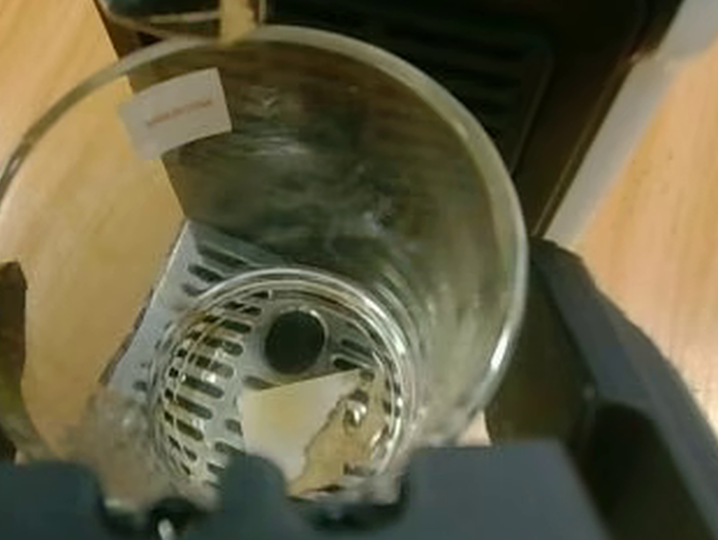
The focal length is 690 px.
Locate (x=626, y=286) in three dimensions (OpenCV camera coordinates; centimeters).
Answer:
(7.3, 0.5, 20.6)

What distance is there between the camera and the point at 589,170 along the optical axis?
0.14 meters

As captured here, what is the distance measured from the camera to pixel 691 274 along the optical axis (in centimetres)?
20.8

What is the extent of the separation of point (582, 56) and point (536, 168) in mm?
25

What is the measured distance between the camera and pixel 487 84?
0.348 ft

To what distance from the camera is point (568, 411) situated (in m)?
0.09

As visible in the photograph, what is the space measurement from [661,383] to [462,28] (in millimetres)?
52

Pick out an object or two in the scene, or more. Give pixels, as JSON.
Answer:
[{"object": "silver slotted drip grate", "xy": [237, 355]}]

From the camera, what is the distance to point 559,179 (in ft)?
0.40

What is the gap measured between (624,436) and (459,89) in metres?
0.06

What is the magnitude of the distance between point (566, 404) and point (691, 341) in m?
0.13

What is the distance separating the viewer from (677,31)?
9.2 cm

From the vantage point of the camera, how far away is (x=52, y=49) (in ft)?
0.80

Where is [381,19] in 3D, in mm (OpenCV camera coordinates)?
(3, -35, 100)

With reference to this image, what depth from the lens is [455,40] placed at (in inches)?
3.95
